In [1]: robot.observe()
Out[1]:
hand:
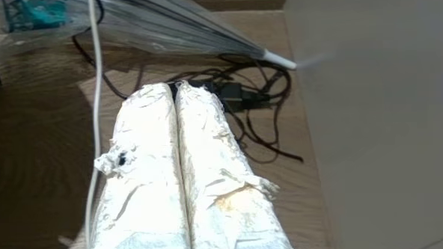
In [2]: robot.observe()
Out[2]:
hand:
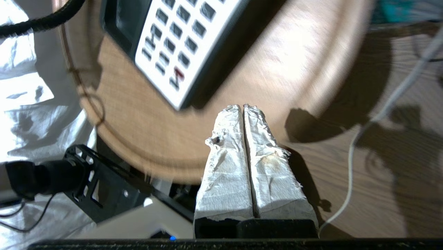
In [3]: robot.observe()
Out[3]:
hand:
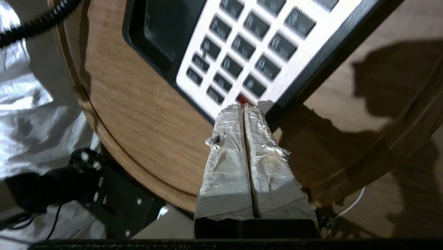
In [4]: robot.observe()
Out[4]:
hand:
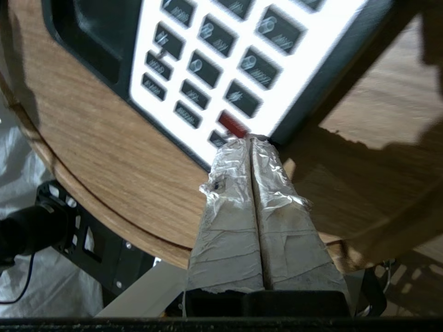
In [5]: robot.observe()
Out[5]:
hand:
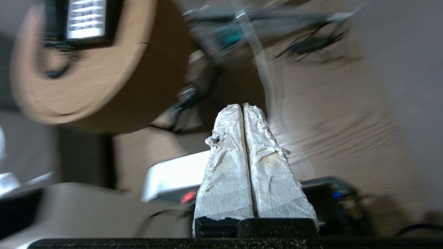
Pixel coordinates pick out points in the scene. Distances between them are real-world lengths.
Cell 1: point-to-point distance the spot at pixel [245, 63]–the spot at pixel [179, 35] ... 5.7 inches
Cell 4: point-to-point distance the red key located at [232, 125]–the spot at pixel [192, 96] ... 0.9 inches
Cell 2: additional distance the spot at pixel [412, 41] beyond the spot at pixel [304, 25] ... 16.9 inches
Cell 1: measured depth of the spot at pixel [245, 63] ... 37.3 inches
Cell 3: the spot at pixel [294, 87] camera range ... 5.1 inches
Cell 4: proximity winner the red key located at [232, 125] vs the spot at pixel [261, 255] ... The spot at pixel [261, 255]
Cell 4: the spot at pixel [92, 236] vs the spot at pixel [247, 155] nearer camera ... The spot at pixel [247, 155]
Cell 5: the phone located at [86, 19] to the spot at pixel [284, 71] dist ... 28.3 inches
